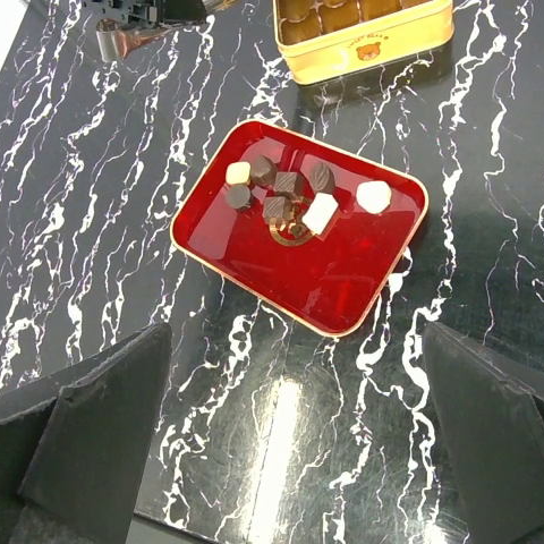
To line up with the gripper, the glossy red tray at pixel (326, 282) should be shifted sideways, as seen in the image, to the left.
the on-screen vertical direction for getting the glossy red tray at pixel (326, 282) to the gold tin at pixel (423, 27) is up
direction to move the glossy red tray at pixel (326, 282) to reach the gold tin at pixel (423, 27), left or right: right
